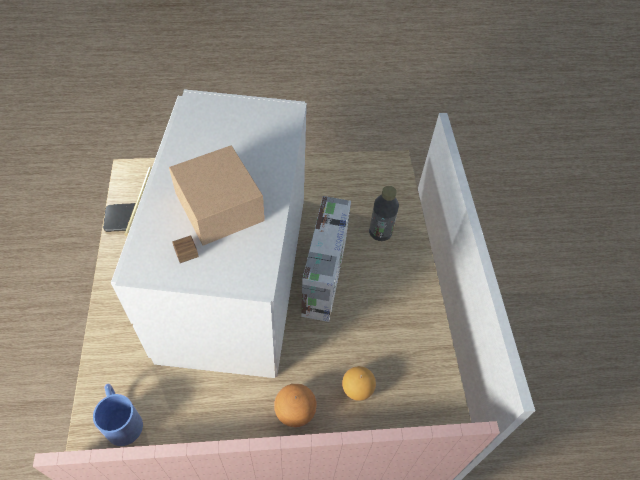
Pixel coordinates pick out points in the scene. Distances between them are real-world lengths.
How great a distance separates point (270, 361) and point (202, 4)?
8.387ft

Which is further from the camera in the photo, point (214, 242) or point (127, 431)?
point (127, 431)

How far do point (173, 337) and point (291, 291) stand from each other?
30.1 cm

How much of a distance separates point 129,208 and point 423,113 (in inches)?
66.79

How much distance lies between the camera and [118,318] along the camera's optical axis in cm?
117.6

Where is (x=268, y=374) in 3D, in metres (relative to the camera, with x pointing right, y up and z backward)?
(-0.099, -0.259, -1.106)

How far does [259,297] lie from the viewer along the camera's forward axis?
87.2 centimetres

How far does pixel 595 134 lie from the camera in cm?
262.6

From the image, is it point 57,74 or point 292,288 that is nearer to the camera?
point 292,288

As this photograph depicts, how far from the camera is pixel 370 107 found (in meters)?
2.666

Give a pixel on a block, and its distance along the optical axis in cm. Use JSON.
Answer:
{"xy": [185, 249], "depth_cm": 88.7}

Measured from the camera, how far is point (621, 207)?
2385 millimetres

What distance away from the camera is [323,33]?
9.738ft

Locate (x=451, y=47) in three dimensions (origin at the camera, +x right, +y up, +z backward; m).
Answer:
(0.674, 0.986, -2.946)

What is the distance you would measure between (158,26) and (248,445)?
2.559m

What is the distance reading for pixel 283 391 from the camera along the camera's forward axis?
40.92 inches

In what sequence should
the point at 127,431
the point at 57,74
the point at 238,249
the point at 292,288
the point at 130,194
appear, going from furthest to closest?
1. the point at 57,74
2. the point at 130,194
3. the point at 292,288
4. the point at 127,431
5. the point at 238,249

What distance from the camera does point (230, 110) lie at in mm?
1100
